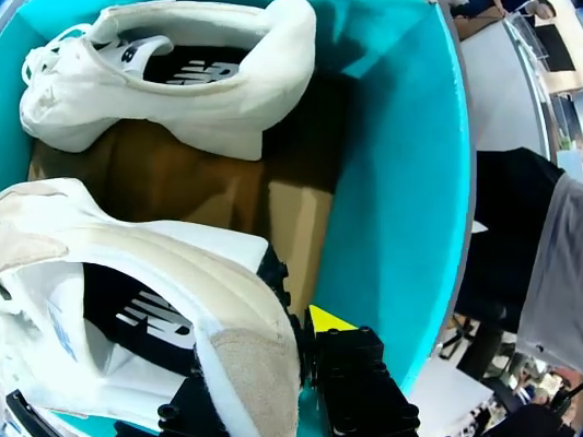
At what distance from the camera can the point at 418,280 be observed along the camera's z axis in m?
0.093

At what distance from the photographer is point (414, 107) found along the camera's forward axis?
10.9 centimetres

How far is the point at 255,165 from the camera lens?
190 millimetres

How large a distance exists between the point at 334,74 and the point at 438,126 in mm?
137

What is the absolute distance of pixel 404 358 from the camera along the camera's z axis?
0.085 m

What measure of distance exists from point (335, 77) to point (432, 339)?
220 millimetres

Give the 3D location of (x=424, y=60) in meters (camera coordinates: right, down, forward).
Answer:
(0.078, -0.092, 0.095)

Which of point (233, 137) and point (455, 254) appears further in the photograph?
point (233, 137)

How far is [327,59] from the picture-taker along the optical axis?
167 millimetres

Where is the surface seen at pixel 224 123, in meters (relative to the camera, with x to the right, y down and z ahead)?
(-0.040, -0.056, 0.126)

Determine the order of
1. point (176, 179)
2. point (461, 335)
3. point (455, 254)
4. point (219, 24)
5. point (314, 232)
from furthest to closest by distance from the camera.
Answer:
1. point (461, 335)
2. point (314, 232)
3. point (176, 179)
4. point (219, 24)
5. point (455, 254)

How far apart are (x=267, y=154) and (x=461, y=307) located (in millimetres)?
501

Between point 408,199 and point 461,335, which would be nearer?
point 408,199

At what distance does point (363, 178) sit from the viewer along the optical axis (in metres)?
0.160

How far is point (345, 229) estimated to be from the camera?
17.5 cm

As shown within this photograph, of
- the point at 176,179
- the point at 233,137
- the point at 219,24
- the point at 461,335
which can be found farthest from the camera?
the point at 461,335

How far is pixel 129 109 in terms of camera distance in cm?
9.4

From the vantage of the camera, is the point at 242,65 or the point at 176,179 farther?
the point at 176,179

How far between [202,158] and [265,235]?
84 millimetres

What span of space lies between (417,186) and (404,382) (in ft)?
0.321

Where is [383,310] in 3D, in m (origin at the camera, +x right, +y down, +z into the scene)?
(0.050, 0.050, 0.111)

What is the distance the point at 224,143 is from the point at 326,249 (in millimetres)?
122

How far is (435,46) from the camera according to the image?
0.275 feet
